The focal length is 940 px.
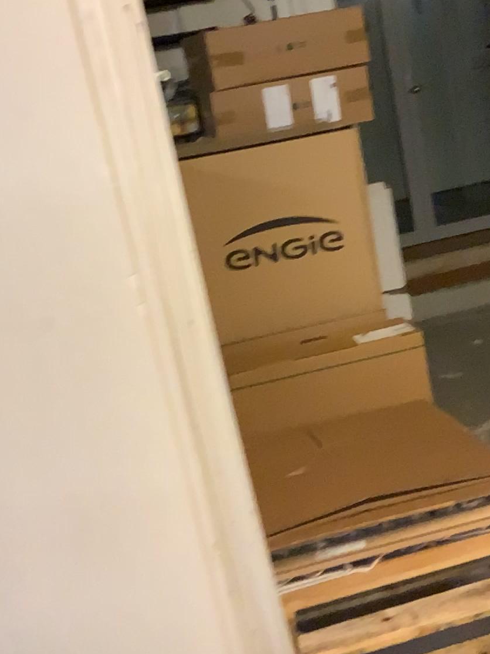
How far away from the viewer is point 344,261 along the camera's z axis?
3046mm

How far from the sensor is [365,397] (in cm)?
274

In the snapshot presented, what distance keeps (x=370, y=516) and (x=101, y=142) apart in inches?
47.5

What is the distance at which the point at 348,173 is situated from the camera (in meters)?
3.01

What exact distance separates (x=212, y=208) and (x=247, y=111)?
692 mm

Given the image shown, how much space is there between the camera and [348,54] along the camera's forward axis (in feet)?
11.9

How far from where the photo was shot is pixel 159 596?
1.13m

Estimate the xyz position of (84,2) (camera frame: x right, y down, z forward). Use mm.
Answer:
(-169, -341, 976)

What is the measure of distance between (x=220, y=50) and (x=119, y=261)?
2805 millimetres

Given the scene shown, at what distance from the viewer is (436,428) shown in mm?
2299

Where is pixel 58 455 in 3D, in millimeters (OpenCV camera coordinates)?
(-212, 145, 1101)

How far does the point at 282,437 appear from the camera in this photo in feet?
7.77

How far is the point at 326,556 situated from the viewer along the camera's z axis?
199 centimetres

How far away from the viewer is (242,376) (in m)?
2.91

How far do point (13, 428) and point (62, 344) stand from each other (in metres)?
0.13

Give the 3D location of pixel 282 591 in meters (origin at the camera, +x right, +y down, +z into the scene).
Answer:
(0.08, 0.54, 2.00)
